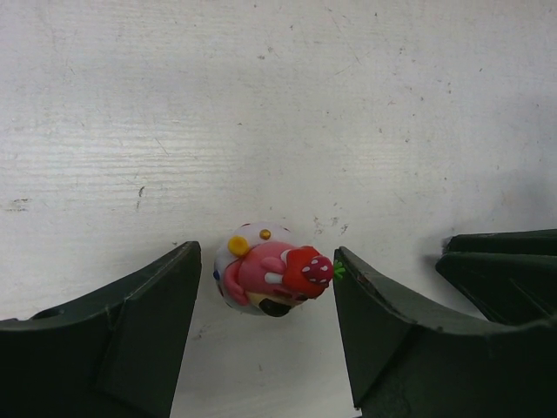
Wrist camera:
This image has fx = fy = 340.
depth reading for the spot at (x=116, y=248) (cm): 17
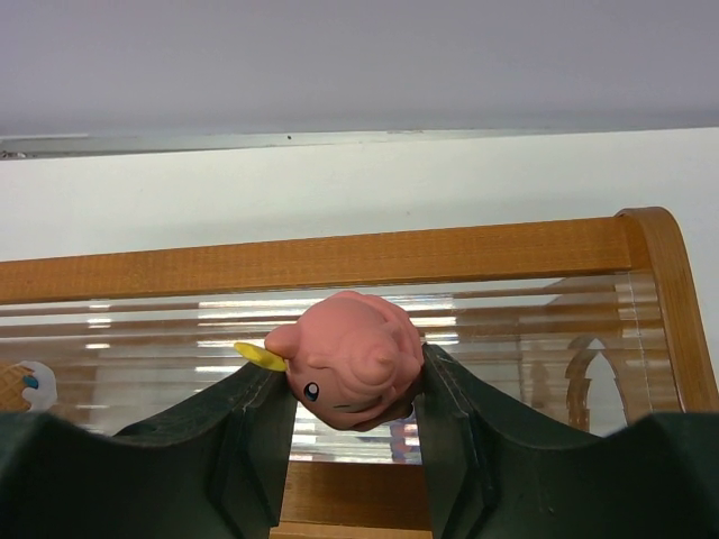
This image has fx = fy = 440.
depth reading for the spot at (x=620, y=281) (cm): 16
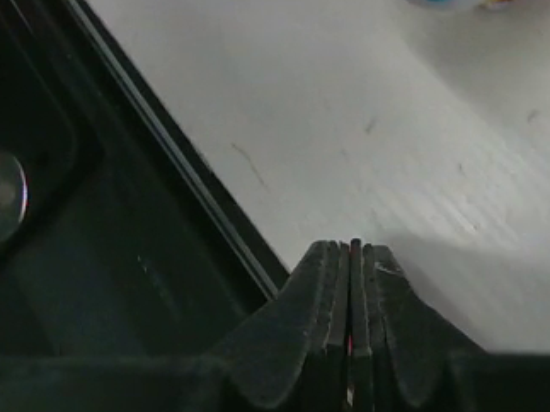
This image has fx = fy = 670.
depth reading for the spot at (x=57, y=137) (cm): 21
